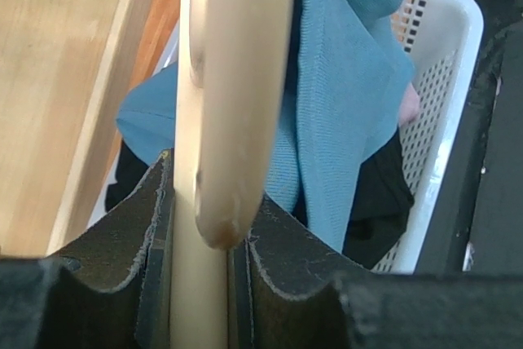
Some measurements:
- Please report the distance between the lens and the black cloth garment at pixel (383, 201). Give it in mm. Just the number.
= 405
